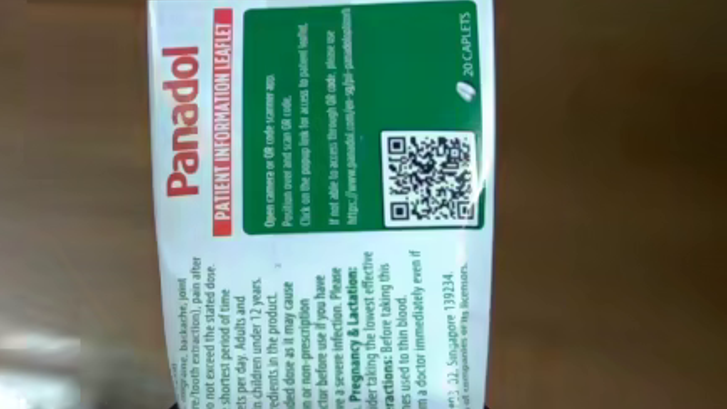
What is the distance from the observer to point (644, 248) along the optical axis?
0.415 meters

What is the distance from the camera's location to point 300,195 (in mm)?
75

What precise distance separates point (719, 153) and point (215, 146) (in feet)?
1.693

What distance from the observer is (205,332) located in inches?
2.95

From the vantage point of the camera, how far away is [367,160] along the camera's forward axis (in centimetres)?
7.5

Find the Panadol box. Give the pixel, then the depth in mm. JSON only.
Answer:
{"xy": [314, 207], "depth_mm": 75}

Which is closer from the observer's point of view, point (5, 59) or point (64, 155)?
point (64, 155)

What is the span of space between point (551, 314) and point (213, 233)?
34.8 centimetres

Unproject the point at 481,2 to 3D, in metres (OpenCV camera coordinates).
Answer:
(0.016, -0.028, 0.077)

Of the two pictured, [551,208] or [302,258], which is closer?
[302,258]

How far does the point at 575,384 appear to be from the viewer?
0.353m

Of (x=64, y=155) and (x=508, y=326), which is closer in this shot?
(x=508, y=326)

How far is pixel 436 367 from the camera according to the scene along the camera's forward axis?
75 millimetres

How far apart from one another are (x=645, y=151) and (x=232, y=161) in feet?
1.548

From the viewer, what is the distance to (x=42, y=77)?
0.469 m

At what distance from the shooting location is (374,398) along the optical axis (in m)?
0.075

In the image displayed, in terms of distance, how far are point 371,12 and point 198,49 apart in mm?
25

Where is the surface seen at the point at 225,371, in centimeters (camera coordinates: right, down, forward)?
(-1.9, 2.3, 7.5)
